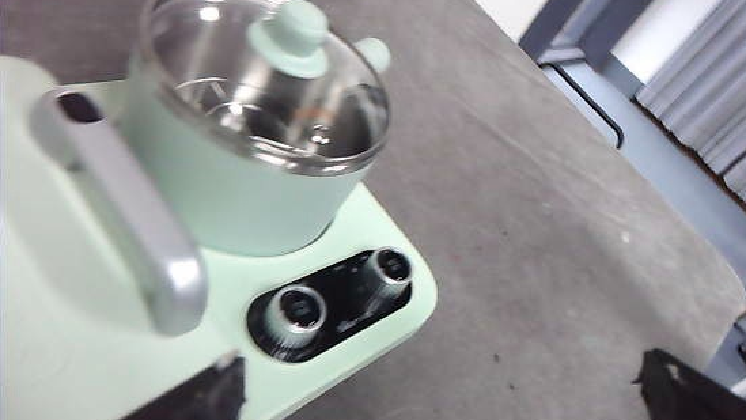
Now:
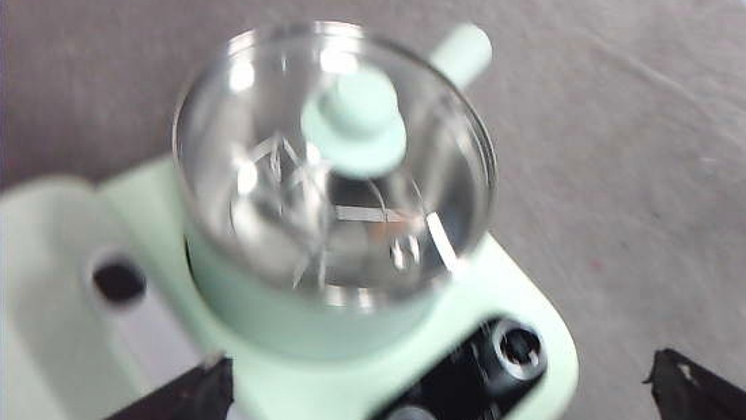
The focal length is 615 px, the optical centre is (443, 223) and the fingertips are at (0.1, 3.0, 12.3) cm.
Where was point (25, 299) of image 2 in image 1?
out of view
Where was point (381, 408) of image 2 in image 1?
[272, 290]
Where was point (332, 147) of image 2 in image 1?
[270, 52]
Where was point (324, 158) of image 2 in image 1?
[263, 57]
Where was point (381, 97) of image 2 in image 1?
[316, 23]
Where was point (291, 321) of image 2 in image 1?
[217, 175]
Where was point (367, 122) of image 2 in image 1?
[304, 32]
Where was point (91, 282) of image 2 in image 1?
[56, 103]
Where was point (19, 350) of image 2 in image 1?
out of view
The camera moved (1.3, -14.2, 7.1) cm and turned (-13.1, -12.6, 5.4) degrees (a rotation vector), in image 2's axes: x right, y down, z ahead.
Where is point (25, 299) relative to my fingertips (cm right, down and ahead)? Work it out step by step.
In image 1: out of view, so can't triangulate
Estimated depth ≈ 28.3 cm
Right of the camera = (x - centre x) · depth / focal length = (25 - 443) · 28.3 / 615 = -19.2 cm
Down from the camera = (y - centre y) · depth / focal length = (299 - 223) · 28.3 / 615 = 3.5 cm
From the fingertips = (right, down, depth) - fingertips = (-19.2, 3.5, 28.3) - (0.1, 3.0, 12.3) = (-19.3, 0.5, 16.0) cm
Would the fingertips close on that exact spot? no
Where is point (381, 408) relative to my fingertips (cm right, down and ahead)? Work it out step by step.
In image 1: (272, 290)
Lens distortion: small
Without the rotation = (272, 290) rotated by (13.1, 12.6, -5.4) degrees = (412, 158)
Shift in y = 158 - 408 = -250 px
Pixels from centre = 158 - 223 = -65 px
Depth = (focal length · move down - pixels from centre · move ahead) / shift = (615 · (-14.2) - (-65) · 7.1) / (-250) = (-8733 - (-461.5)) / (-250) = -8271.5 / (-250) = 33.1 cm
Right of the camera = (x - centre x) · depth / focal length = (381 - 443) · 33.1 / 615 = -3.3 cm
Down from the camera = (y - centre y) · depth / focal length = (408 - 223) · 33.1 / 615 = 10.0 cm
From the fingertips = (right, down, depth) - fingertips = (-3.3, 10.0, 33.1) - (0.1, 3.0, 12.3) = (-3.4, 7.0, 20.8) cm
Would the fingertips close on that exact spot? no
